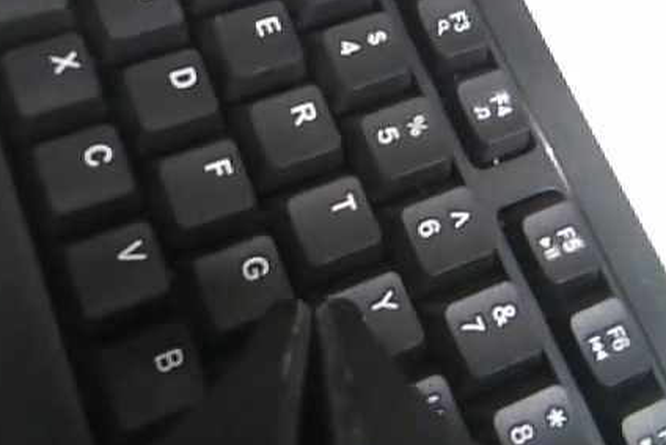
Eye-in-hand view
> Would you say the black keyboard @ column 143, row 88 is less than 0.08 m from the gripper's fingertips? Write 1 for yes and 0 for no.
1
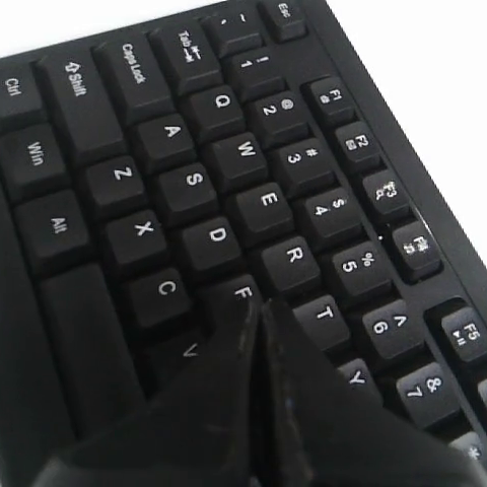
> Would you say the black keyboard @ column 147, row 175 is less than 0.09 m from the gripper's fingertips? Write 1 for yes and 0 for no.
1
